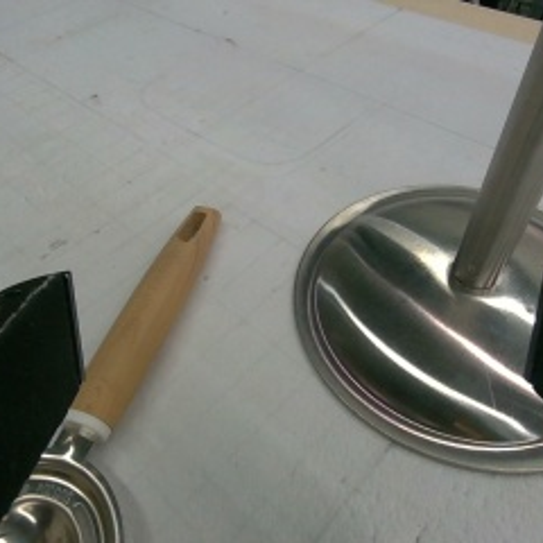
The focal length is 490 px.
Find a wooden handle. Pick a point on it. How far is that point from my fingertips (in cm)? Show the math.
Where the fingertips would meet: pixel (289, 299), depth ~ 11.2 cm
Wooden handle: pixel (132, 342), depth ~ 19.1 cm
Ahead = object depth - fingertip depth = 19.1 - 11.2 = 7.9 cm
Right of the fingertips ~ -5.5 cm
Down from the fingertips ~ 2.1 cm
Straight-line distance = sqrt(ahead**2 + right**2 + down**2) = sqrt(7.9**2 + (-5.5)**2 + 2.1**2) = 9.9 cm
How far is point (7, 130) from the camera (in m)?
0.331
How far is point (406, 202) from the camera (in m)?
0.249
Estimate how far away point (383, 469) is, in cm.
17.1
